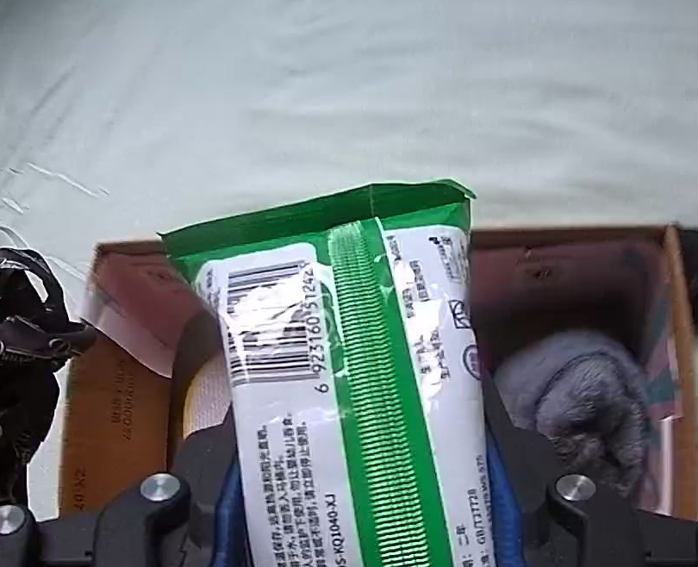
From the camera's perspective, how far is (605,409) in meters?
0.208

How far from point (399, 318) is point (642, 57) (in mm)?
351

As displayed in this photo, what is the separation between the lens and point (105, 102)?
49.8 cm

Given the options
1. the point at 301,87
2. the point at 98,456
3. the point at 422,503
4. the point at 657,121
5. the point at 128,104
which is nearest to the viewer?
the point at 422,503

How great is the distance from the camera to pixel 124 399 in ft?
1.004

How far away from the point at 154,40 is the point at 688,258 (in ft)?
1.772

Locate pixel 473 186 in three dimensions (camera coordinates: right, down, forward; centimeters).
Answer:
(8.2, -6.3, 34.0)

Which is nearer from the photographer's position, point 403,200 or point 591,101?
point 403,200

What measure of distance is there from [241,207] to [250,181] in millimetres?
22

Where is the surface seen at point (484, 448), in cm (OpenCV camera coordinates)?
(2.5, 3.0, 9.2)

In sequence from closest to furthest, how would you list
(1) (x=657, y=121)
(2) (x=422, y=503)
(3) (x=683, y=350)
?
(2) (x=422, y=503) < (3) (x=683, y=350) < (1) (x=657, y=121)

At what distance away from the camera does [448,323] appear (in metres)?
0.102

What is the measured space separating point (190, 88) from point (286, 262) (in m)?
0.411

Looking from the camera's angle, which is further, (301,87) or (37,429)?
(301,87)

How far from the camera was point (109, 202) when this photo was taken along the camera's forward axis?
443mm

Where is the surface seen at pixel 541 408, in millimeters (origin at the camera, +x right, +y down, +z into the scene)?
(84, 55, 217)

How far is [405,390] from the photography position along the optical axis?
0.096 m

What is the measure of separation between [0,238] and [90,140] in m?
0.153

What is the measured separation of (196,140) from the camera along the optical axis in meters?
0.432

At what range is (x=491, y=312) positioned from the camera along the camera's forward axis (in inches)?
11.30

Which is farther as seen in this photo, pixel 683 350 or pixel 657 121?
pixel 657 121

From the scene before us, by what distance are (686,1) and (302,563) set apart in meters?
0.464

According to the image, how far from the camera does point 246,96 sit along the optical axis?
43.0cm
